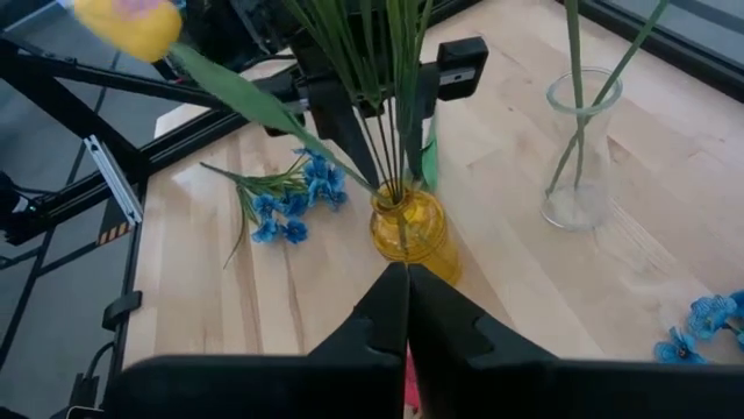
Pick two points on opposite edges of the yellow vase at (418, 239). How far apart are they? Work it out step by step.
Physical span ≈ 5.9 cm
Edge pixels: (378, 249), (448, 233)
Span in pixels = √((448 - 378)² + (249 - 233)²) = 72 px
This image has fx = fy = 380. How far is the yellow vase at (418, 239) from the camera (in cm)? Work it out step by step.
Depth = focal length · physical span / span in pixels = 380 · 5.9 / 72 = 31.1 cm
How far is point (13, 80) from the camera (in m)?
0.50
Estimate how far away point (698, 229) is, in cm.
31.3
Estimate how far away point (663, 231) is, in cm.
32.2
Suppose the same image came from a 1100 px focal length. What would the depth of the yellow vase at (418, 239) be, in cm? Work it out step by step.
Depth = focal length · physical span / span in pixels = 1100 · 5.9 / 72 = 90.1 cm
